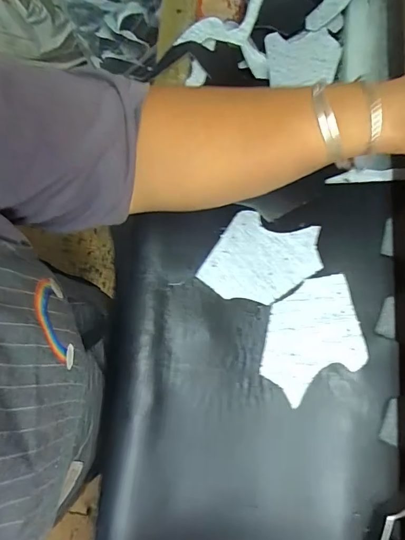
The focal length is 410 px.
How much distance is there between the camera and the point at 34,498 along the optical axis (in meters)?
0.229

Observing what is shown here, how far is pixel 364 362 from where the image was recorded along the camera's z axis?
1.384 feet

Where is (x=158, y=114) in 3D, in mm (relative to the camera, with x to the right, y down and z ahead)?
(-32, -113, 298)

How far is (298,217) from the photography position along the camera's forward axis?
1.535 ft

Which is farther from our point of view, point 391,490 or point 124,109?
point 391,490

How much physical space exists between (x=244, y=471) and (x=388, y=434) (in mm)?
151

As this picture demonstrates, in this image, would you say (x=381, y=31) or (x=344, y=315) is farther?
(x=381, y=31)

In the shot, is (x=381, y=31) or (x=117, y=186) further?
(x=381, y=31)

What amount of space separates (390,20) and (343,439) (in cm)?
51.7

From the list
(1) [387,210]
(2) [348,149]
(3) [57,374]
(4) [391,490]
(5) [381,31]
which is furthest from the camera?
(5) [381,31]

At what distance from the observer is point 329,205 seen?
18.65 inches

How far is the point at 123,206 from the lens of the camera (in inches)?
12.05

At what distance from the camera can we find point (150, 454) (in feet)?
1.303

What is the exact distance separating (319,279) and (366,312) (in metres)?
0.060

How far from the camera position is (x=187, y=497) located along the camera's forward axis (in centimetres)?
39.9

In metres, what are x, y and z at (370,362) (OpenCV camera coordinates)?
(0.173, 0.095, 0.424)

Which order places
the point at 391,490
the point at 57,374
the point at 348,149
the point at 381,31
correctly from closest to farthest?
the point at 57,374, the point at 348,149, the point at 391,490, the point at 381,31

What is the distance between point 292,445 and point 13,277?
0.314m

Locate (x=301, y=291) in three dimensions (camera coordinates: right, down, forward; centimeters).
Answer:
(10.8, 2.4, 44.7)

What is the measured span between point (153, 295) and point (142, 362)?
68mm

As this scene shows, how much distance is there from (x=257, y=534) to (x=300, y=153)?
1.180ft

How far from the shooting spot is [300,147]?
28.7 centimetres

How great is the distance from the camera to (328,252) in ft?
1.502
